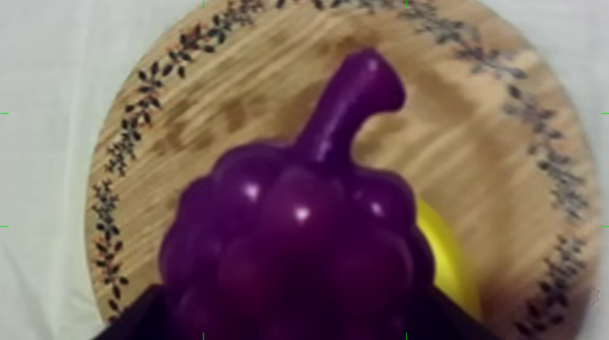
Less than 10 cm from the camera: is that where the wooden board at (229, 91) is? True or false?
False.
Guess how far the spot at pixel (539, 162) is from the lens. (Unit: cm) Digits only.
25.4
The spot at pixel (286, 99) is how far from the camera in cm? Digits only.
30.7
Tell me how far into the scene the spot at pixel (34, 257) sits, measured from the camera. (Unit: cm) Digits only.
36.6
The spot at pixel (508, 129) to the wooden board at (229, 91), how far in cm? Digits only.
17.0
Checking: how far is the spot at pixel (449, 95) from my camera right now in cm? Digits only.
27.4
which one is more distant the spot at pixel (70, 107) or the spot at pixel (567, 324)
spot at pixel (70, 107)
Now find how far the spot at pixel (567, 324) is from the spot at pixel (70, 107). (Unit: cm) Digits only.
37.3
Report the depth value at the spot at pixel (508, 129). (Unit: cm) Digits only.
26.1
